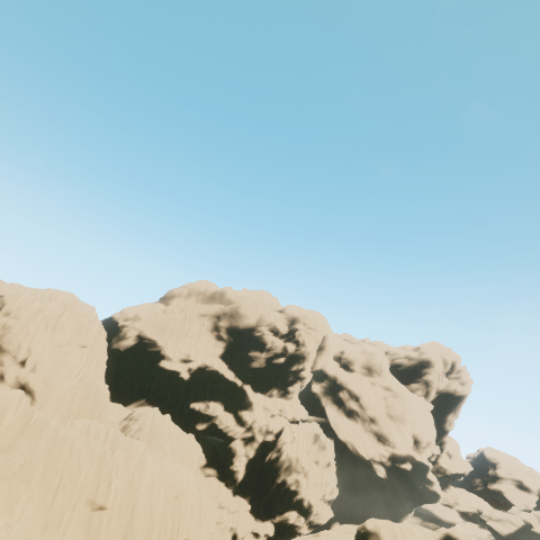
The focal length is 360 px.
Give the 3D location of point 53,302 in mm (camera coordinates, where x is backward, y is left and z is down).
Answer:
(-52460, 31834, 5209)

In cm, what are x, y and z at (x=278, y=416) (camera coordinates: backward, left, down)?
(-5681, -137, 2435)

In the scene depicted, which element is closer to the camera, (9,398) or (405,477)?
(9,398)

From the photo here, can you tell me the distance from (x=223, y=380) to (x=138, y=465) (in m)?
28.1

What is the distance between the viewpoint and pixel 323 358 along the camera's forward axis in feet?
229

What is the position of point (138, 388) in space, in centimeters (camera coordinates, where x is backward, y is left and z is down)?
(-5640, 2106, 1958)

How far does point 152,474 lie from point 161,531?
16.6 ft

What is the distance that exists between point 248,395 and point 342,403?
93.5ft

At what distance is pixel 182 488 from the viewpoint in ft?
113

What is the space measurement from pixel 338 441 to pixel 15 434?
192 ft

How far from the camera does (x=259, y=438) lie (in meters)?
52.7

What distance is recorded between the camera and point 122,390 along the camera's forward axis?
2190 inches

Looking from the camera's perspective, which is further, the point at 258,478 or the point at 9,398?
the point at 258,478

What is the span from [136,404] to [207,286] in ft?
92.1

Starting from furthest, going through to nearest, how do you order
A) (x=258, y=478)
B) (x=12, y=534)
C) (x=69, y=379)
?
1. (x=258, y=478)
2. (x=69, y=379)
3. (x=12, y=534)

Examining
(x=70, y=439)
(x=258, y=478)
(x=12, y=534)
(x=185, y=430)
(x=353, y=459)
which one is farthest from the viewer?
(x=353, y=459)

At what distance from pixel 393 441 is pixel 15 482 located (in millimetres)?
65534

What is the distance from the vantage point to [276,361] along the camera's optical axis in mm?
60858

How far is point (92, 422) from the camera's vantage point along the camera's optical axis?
106 feet

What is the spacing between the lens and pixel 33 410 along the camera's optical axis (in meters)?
25.6

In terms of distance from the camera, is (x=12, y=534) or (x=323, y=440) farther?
(x=323, y=440)

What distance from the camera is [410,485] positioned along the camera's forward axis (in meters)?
61.8

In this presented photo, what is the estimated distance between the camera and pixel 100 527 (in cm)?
2362
